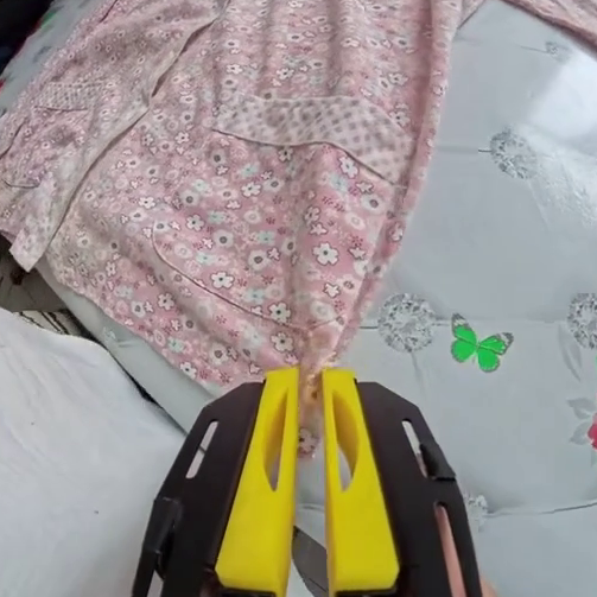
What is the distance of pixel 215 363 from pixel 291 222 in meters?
0.108

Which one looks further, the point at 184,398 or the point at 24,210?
the point at 24,210

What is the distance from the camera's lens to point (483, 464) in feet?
0.564

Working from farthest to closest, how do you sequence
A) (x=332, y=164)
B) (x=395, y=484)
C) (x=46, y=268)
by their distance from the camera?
(x=46, y=268), (x=332, y=164), (x=395, y=484)

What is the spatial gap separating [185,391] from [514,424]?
0.744ft

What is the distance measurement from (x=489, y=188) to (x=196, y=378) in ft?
0.788

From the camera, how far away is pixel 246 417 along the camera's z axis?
3.58 inches

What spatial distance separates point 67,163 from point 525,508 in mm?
493

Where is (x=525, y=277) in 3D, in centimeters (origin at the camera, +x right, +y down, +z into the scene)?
(14.2, -2.0, 18.8)

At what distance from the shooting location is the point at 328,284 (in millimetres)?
194

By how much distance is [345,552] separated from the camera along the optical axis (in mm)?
53

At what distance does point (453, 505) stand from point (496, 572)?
186 mm

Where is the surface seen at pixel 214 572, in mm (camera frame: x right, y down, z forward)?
(-17, 53, 50)

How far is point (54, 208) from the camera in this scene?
0.277m

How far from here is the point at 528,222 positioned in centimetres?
19.3

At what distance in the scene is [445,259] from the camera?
0.202m

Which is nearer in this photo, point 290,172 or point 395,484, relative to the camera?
point 395,484

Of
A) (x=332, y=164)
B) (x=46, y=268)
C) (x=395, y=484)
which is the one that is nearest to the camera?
(x=395, y=484)

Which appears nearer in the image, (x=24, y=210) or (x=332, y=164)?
(x=332, y=164)

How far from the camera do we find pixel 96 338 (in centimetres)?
26.4

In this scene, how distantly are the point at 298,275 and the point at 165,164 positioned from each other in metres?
0.159

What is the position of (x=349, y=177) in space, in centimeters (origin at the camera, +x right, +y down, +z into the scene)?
(3.2, -7.7, 20.9)

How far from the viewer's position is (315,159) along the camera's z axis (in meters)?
0.214
